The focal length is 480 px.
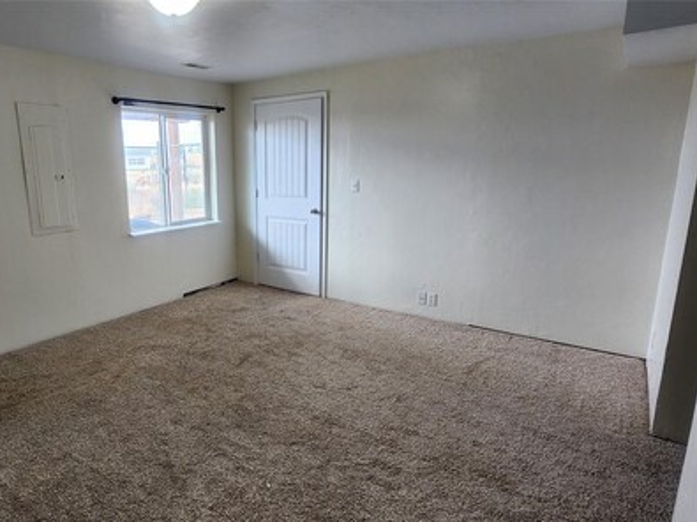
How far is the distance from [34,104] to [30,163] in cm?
42

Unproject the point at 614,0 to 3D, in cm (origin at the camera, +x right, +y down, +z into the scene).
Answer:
(133, -134, 277)

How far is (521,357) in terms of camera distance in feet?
11.8

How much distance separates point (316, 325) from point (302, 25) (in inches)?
88.8

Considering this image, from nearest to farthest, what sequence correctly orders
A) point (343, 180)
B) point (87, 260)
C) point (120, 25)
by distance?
point (120, 25), point (87, 260), point (343, 180)

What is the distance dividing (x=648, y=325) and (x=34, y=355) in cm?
422

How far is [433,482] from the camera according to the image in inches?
84.8

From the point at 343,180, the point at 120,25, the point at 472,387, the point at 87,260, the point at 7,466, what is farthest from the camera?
the point at 343,180

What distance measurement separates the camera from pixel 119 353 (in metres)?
3.25

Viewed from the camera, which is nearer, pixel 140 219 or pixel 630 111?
pixel 630 111

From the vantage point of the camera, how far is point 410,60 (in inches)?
158

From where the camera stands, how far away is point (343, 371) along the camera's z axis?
319 centimetres

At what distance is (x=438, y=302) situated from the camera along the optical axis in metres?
4.27

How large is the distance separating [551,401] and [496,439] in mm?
616

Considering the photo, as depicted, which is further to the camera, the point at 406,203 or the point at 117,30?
the point at 406,203

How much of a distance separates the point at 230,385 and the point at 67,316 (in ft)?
5.58

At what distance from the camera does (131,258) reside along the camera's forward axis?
4.05m

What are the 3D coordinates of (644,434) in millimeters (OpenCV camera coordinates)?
(1415, 852, 2674)

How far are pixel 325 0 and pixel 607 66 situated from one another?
196 centimetres

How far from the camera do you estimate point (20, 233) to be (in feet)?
10.4

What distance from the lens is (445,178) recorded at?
160 inches

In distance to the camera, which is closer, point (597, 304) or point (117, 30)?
point (117, 30)

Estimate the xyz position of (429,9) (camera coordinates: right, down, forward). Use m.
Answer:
(0.42, -1.37, 2.75)
